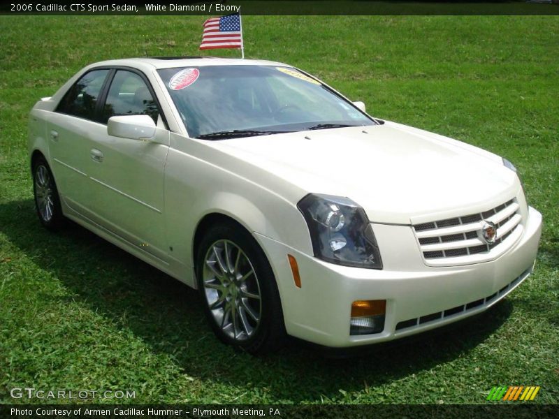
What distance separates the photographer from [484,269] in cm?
338

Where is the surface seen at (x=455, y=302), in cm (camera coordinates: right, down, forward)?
(91, 48, 331)

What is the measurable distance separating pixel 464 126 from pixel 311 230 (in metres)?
9.86

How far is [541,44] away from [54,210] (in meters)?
20.2

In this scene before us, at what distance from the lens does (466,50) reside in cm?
2109

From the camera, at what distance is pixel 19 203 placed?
7152mm

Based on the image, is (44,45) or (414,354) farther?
(44,45)

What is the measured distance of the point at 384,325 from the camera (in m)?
3.17

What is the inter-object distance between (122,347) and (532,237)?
2549mm

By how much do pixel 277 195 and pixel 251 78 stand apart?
1695 mm

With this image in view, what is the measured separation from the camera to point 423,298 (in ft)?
10.5

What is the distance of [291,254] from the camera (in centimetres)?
320

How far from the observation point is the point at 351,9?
28.6 meters

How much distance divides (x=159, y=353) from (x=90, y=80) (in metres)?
2.77

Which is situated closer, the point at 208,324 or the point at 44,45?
the point at 208,324

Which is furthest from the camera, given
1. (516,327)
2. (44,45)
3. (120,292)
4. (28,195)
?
(44,45)

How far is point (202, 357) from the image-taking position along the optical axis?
368 centimetres

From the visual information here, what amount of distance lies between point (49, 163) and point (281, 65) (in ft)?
7.37

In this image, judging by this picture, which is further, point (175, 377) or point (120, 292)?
point (120, 292)

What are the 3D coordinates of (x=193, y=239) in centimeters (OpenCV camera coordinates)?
(-52, 18, 388)

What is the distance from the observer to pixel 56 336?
155 inches

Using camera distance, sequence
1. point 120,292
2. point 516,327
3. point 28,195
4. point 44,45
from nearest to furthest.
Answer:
point 516,327 < point 120,292 < point 28,195 < point 44,45

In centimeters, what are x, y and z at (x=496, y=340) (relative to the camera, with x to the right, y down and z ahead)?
(129, 78, 380)
